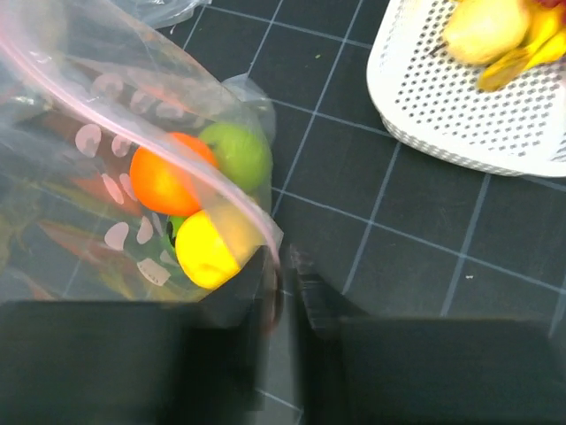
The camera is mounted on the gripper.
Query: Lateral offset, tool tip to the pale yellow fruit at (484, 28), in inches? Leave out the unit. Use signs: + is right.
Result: 8.2
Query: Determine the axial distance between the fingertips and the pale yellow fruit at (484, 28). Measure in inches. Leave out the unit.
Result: 11.4
